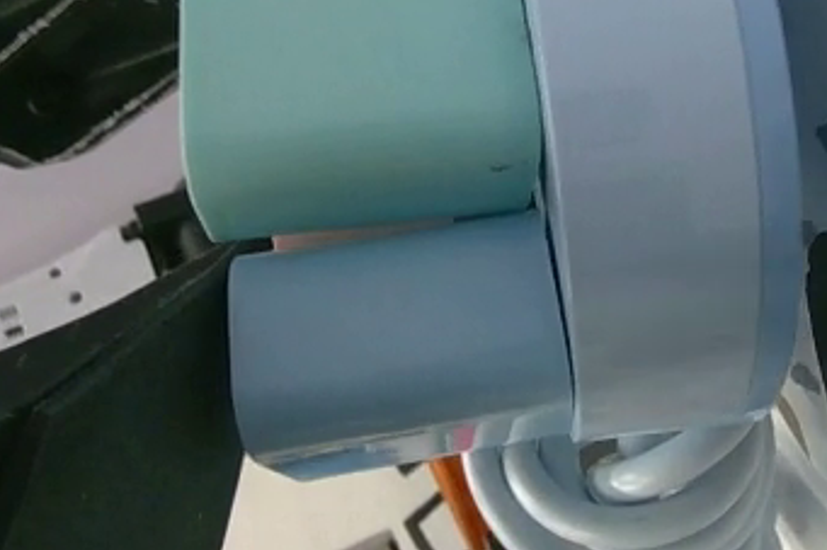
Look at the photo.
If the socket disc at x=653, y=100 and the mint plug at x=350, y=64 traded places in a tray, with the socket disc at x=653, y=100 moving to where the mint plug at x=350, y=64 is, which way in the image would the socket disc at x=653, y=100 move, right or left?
left
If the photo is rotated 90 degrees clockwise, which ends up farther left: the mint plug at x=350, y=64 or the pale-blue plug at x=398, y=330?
the pale-blue plug
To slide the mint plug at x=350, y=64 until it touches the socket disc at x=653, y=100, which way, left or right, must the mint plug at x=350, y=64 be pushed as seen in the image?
right
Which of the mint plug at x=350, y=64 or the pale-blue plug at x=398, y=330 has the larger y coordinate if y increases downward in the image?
the pale-blue plug
